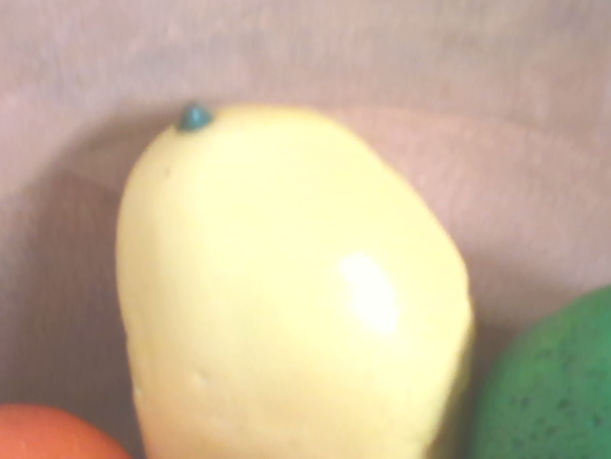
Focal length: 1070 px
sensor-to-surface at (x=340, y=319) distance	16 cm
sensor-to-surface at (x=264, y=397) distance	17 cm
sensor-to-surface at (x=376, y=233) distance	17 cm
